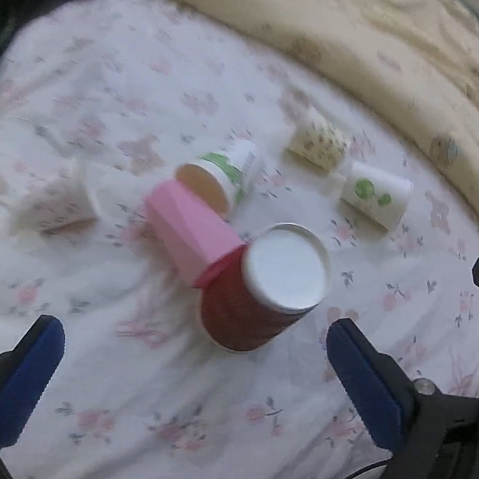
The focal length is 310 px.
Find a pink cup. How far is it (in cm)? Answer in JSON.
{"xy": [199, 242], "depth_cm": 26.4}
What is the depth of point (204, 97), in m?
0.434
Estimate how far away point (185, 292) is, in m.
0.301
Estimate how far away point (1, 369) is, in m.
0.072
